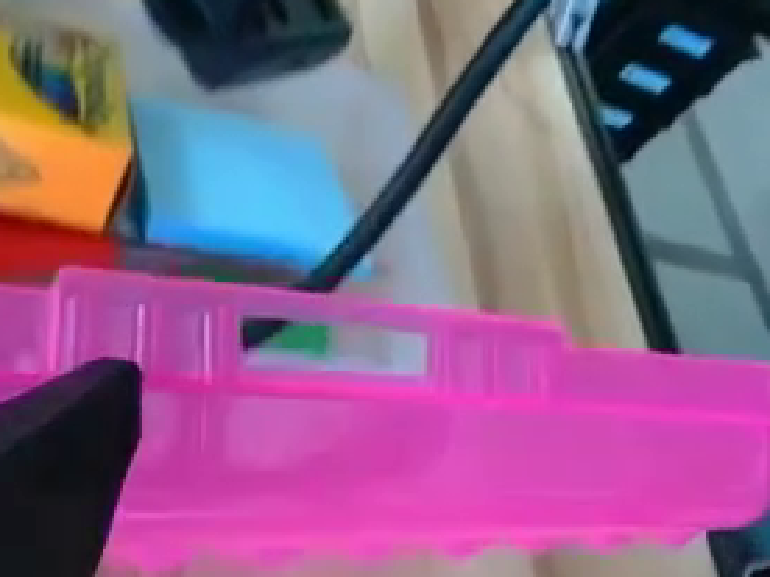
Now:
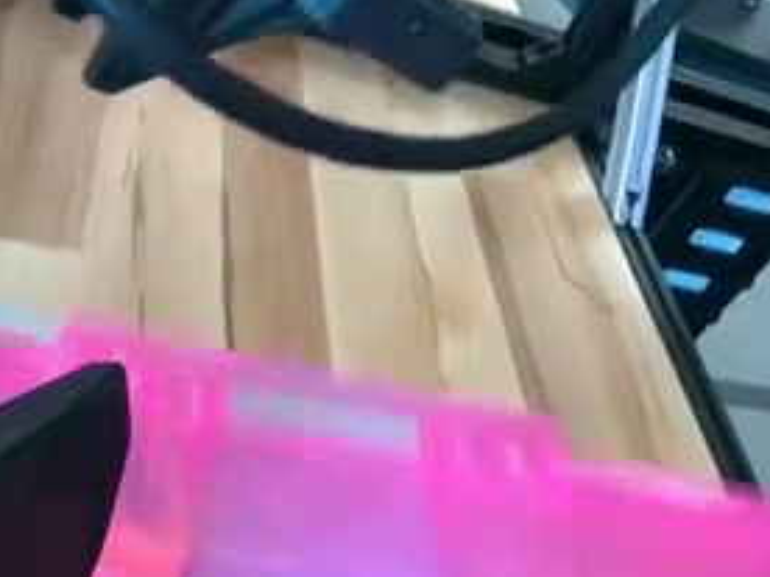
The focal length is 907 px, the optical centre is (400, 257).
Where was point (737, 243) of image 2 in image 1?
[664, 83]
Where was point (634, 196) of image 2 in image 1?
[579, 19]
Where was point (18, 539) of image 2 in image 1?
on the gripper
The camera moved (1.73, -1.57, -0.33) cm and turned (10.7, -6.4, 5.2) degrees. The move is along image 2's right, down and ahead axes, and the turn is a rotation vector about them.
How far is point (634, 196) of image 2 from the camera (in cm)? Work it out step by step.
Match in image 1: (579, 19)
Lens distortion: small
Corrected for the turn = (579, 19) rotated by (-10.7, 6.4, -5.2) degrees = (665, 170)
Shift in x = 665 - 634 = 31 px
Pixels from centre = 665 - 400 = 265 px
Depth = (focal length * move right - pixels from centre * move ahead) / shift = (907 * 1.73 - 265 * (-0.33)) / 31 = (1569.11 - (-87.45)) / 31 = 1656.56 / 31 = 53.4 cm
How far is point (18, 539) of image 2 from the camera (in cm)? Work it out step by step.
Match in image 1: it moves with the camera, so can't triangulate
Depth by eye ≈ 8.0 cm
